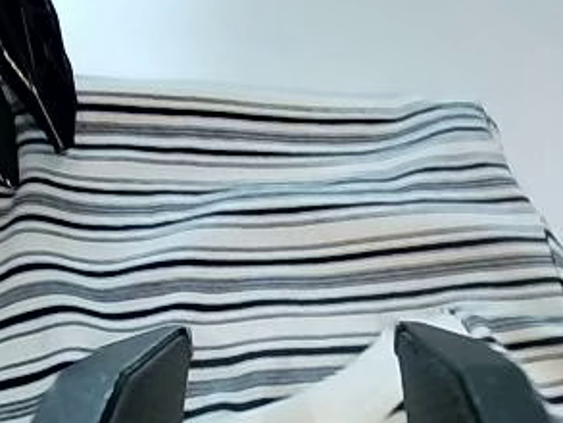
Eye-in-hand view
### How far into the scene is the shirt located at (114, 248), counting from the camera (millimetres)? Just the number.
207

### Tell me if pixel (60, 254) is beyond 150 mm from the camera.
Yes.

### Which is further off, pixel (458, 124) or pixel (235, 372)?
pixel (458, 124)

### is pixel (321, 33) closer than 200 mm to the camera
No.

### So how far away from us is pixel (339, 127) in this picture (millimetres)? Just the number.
260

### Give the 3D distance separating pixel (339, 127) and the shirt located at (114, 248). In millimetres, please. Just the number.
110

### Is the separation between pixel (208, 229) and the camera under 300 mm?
Yes.

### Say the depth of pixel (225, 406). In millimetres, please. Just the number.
173

